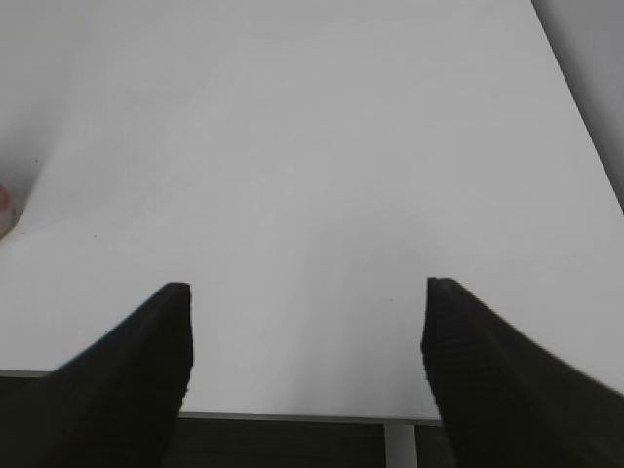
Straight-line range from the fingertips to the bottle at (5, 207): 39.7 centimetres.
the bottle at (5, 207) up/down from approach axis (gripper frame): Down: 9.1 centimetres.
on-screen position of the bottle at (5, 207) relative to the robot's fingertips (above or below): Above.
